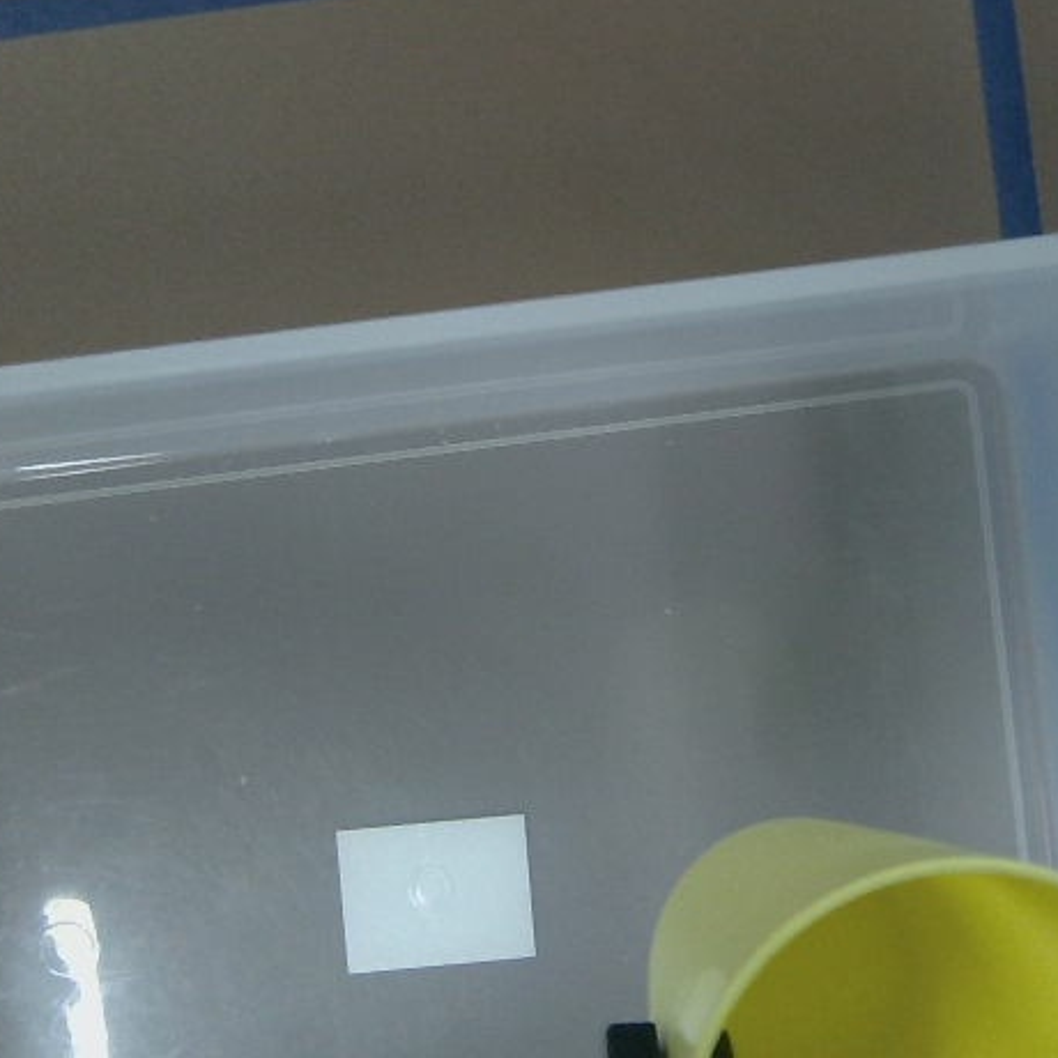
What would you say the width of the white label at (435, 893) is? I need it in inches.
Looks like 1.8 in.
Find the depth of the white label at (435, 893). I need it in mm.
Roughly 258 mm.
